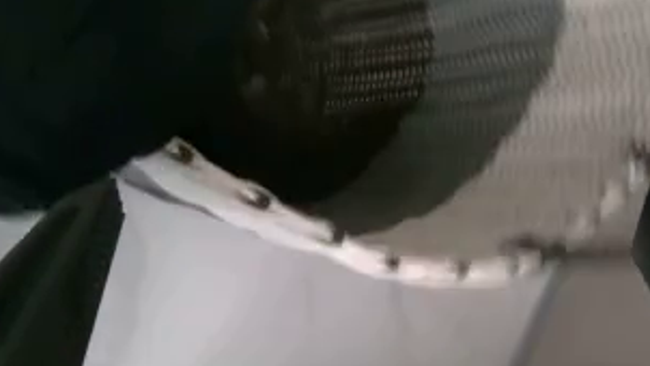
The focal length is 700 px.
### Tell me which of the surface at 577,179 and the surface at 194,352 sits nearer to the lens.
The surface at 577,179.

### How far is the surface at 577,179 away from the surface at 248,287?
~17.7 in.

### At what distance from the camera does the surface at 194,18 appear?
~10.0 in.

### Is distance camera to the surface at 248,287 smaller than 57 in? Reply YES or NO.
YES.

### The surface at 608,33 further away than the surface at 278,156? Reply YES or NO.
NO.

